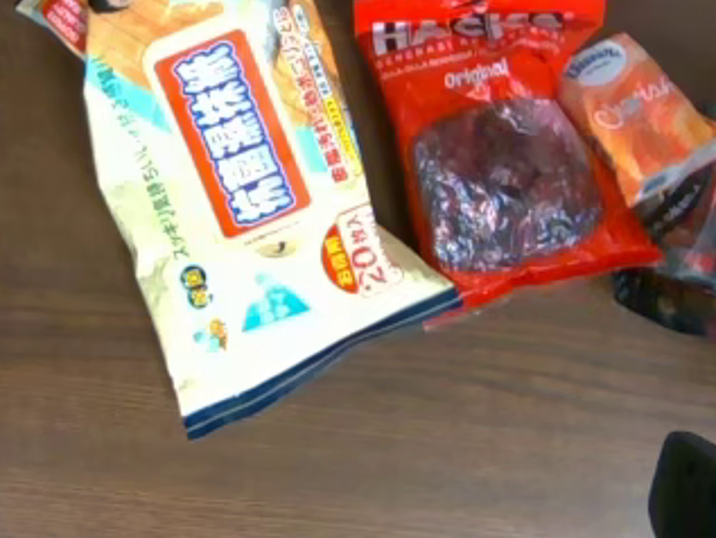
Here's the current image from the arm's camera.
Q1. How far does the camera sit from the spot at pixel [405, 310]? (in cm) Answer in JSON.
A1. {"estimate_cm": 33.9}

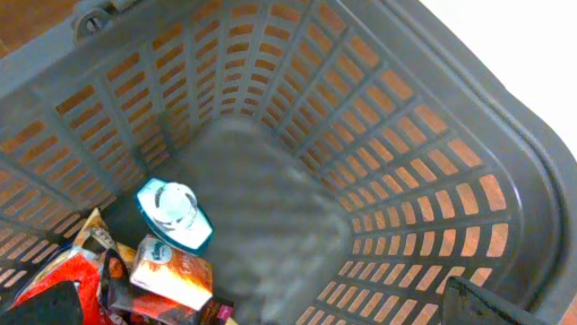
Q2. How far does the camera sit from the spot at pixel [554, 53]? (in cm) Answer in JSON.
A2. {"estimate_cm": 42.9}

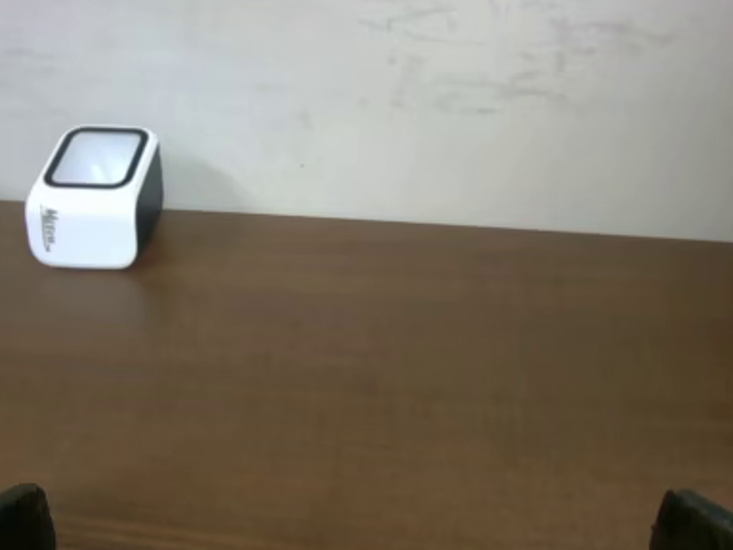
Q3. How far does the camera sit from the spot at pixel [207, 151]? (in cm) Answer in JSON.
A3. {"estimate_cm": 61.0}

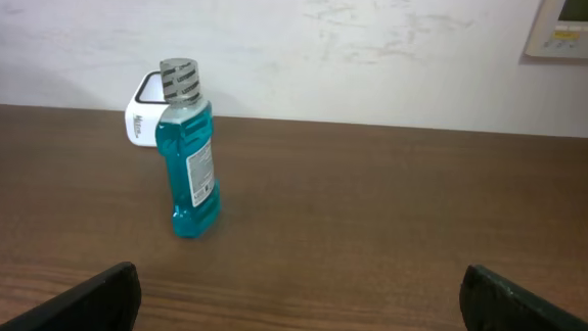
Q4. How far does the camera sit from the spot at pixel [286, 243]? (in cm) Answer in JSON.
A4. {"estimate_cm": 34.8}

